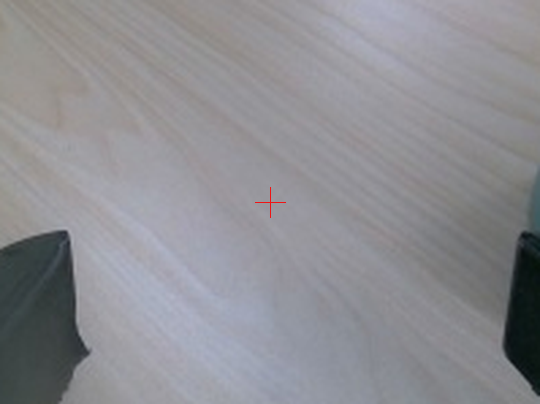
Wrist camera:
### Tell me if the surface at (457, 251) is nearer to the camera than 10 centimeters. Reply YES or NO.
NO.

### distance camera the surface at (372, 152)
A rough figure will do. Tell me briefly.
Roughly 24 centimeters from the viewpoint.

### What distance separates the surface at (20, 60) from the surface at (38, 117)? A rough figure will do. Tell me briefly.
Roughly 4 centimeters in a straight line.

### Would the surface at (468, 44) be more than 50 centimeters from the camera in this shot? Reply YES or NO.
NO.

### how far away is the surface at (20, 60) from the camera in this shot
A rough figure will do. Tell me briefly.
Close to 29 centimeters.

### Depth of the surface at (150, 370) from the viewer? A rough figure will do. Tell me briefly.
Roughly 19 centimeters from the viewpoint.

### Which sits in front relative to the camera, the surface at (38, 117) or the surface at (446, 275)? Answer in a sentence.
The closer one is the surface at (446, 275).

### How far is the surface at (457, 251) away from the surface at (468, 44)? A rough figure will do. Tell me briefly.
Looks like 11 centimeters.

